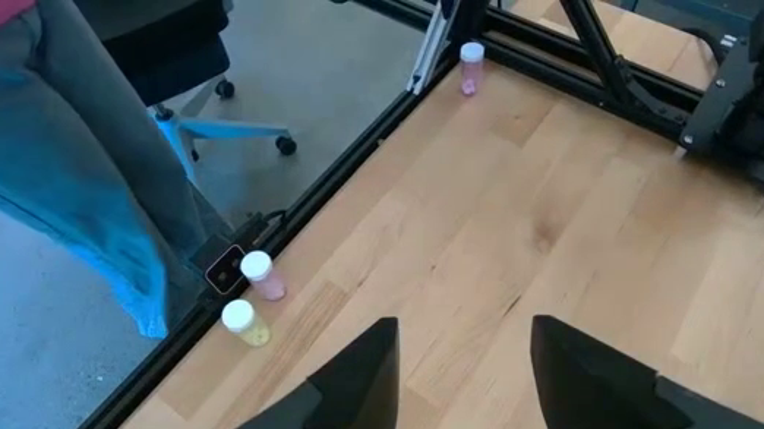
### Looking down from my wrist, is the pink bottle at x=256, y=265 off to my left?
yes

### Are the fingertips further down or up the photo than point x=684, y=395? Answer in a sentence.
The fingertips are further up in the photo.

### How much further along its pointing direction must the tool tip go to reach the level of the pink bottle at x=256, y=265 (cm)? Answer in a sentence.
Along where the gripper points, the separation between its tips and the pink bottle at x=256, y=265 is 30.1 centimetres.

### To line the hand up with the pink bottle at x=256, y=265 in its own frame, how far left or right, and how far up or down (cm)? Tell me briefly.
It's 16.4 centimetres left and 10.2 centimetres down.

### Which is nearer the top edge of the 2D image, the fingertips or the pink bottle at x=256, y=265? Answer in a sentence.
The pink bottle at x=256, y=265 is nearer the top of the 2D image than the fingertips.

